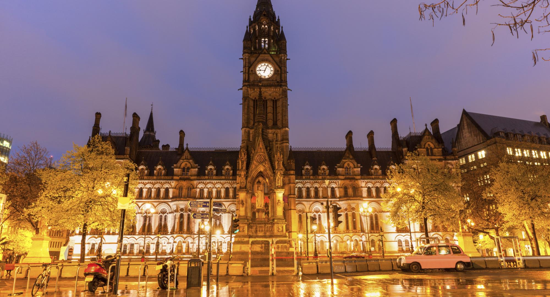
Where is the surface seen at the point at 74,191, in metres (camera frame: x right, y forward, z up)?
(-19.07, 29.14, -4.13)

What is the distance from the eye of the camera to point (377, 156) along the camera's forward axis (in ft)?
209

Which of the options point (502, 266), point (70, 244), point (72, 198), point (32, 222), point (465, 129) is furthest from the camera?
point (465, 129)

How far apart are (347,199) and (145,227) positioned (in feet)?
118

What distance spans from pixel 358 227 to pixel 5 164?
174 ft

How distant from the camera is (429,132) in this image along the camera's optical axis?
59.6 meters

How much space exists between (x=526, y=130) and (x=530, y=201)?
43651 mm

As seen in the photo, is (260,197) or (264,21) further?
(264,21)

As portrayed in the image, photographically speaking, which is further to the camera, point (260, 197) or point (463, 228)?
point (260, 197)

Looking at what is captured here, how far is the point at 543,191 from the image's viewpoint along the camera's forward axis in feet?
100

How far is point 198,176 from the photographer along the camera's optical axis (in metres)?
57.7

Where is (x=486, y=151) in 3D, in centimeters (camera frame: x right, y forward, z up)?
(3917, 5672, -59)

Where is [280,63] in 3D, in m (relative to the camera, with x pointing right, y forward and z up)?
(1.12, 63.62, 17.77)

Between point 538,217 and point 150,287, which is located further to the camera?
point 538,217

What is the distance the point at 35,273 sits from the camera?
2033 centimetres

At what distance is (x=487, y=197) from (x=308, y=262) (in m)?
28.4

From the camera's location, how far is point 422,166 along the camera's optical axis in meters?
34.9

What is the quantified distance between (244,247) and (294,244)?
18.6m

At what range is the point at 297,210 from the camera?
5675 cm

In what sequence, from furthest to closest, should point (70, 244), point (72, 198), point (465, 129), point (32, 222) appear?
1. point (465, 129)
2. point (70, 244)
3. point (32, 222)
4. point (72, 198)

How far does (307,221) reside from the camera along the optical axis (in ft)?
109

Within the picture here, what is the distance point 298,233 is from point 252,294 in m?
42.5

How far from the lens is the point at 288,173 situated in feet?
180
